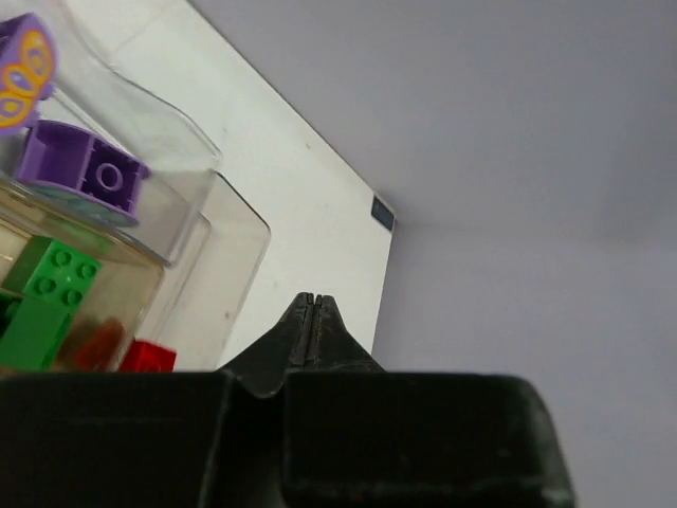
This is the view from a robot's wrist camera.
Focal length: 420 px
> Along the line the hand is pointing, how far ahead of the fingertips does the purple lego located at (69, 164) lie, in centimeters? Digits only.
7.0
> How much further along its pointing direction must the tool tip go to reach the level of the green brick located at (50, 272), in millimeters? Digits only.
41
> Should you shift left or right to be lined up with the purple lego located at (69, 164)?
left
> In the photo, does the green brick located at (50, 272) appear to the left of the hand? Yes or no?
yes
